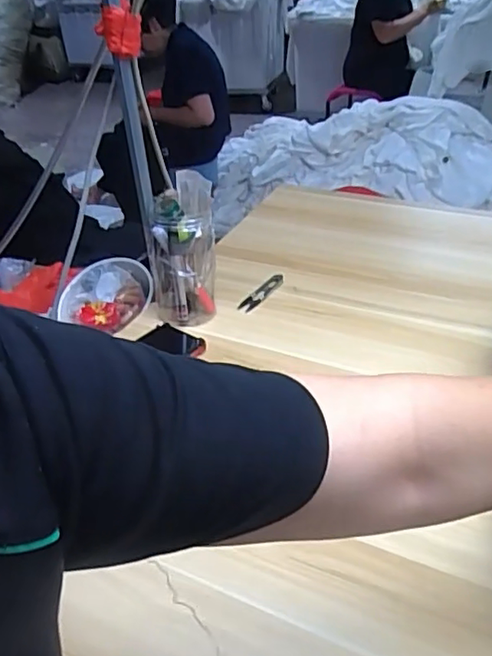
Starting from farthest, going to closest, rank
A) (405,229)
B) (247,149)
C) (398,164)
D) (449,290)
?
(247,149) → (398,164) → (405,229) → (449,290)

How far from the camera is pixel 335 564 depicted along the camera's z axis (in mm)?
482

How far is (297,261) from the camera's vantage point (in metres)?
0.918

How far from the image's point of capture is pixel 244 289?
83.8cm

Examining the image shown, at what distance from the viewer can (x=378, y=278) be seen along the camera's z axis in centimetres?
85.9

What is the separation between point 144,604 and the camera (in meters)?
0.450

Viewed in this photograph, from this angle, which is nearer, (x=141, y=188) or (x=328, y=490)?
(x=328, y=490)

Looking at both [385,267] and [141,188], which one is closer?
[141,188]

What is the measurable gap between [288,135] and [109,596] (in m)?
2.262

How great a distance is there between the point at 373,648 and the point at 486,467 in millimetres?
210

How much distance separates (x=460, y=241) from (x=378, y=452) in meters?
0.760

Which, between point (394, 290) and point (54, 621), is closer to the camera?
point (54, 621)

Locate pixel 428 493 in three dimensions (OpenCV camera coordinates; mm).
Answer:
(90, 82, 300)

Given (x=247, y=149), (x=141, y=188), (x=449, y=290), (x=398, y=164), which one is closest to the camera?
(x=141, y=188)

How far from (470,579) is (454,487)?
0.221 m

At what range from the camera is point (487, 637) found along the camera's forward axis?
43.9cm

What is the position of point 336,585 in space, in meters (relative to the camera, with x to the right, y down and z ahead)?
(0.070, 0.202, 0.469)

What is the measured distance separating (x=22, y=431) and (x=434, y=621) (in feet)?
1.245

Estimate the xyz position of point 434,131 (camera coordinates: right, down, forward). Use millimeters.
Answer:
(696, -730, 2160)

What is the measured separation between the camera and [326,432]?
0.880 feet

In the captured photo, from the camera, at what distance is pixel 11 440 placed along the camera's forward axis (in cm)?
18.7

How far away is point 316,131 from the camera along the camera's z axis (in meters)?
2.363

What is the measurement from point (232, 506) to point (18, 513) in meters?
0.097
